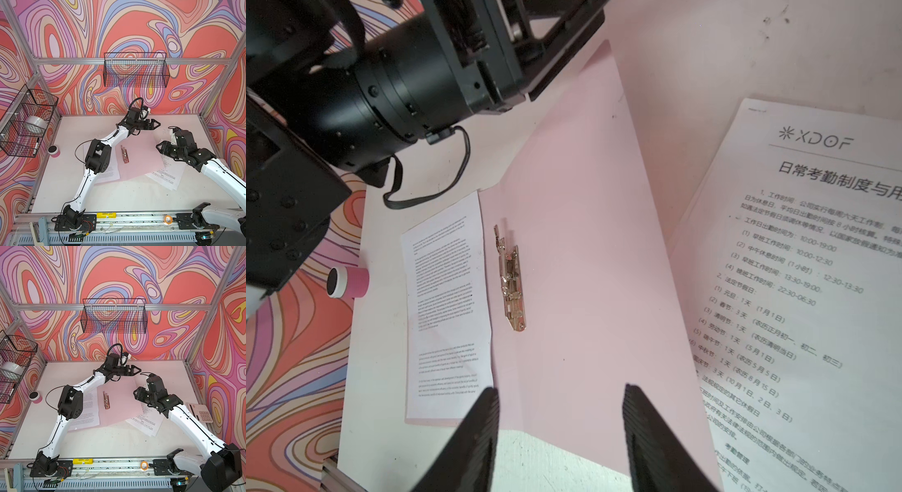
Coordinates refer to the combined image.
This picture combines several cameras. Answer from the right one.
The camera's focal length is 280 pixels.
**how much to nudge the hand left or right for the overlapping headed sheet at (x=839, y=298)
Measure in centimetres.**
Just about 20.3 cm to the right.

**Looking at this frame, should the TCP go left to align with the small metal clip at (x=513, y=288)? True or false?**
True.

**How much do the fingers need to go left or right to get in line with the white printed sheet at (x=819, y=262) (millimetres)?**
Estimate: 196 mm to the right.

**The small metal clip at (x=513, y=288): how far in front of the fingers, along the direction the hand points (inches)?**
Estimated 9.6 in.

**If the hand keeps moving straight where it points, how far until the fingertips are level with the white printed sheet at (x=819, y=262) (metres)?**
The white printed sheet at (x=819, y=262): 0.113 m.

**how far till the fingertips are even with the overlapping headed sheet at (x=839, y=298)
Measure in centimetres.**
Still 9.5 cm.

